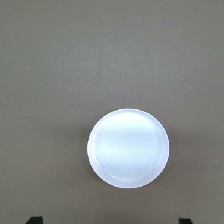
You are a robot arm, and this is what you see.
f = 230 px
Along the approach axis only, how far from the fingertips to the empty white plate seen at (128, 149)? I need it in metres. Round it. 0.37
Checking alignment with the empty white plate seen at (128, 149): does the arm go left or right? right
